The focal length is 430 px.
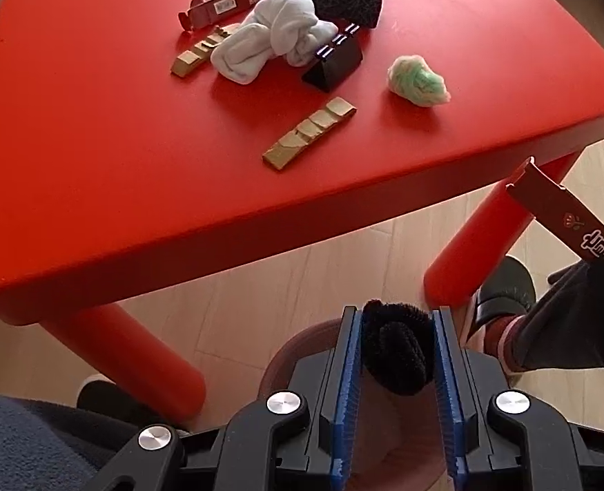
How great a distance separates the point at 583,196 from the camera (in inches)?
32.03

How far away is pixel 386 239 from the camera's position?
0.732 meters

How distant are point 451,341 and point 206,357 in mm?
578

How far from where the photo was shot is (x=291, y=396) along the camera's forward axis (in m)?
0.085

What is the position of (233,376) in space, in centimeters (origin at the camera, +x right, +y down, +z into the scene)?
(-10.8, 19.5, 61.5)

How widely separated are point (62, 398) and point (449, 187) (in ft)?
2.169

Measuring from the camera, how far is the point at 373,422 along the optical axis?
1.849 feet

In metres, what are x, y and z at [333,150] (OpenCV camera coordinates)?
(0.015, -0.047, 0.209)

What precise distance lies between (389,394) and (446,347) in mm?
516

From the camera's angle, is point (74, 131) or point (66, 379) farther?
point (66, 379)

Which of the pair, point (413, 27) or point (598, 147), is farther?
point (598, 147)

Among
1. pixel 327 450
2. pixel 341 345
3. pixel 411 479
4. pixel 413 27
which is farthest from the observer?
pixel 411 479

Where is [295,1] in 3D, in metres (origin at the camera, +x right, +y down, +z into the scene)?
(-0.009, -0.125, 0.195)

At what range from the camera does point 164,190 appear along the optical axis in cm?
19.3

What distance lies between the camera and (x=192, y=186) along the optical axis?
19.5cm

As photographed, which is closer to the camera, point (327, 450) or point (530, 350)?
point (327, 450)

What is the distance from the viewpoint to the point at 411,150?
0.696ft

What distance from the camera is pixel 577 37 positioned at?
29.1 centimetres

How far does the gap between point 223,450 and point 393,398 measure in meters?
0.540

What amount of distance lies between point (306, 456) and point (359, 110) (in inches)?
7.47

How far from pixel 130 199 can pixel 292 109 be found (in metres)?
0.097

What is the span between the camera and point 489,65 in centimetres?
25.4

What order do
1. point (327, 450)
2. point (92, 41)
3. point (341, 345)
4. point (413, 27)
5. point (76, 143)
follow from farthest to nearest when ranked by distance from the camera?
point (413, 27) → point (92, 41) → point (76, 143) → point (341, 345) → point (327, 450)
